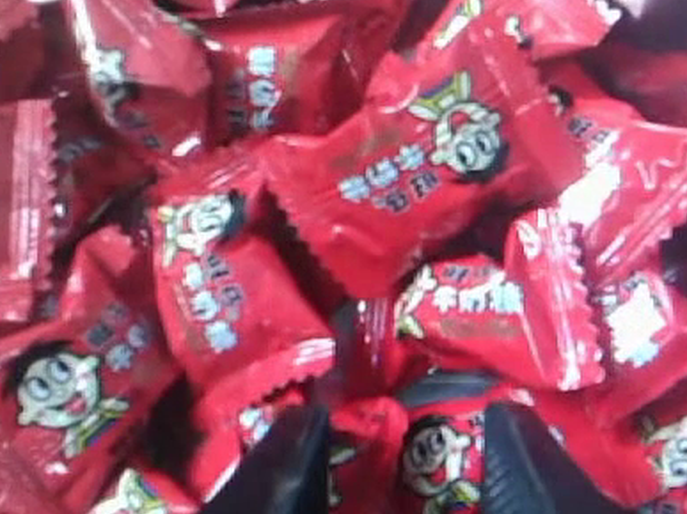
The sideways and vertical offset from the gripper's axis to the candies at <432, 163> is 0.4 cm right and 3.7 cm up.
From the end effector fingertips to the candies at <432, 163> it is 4.2 cm.
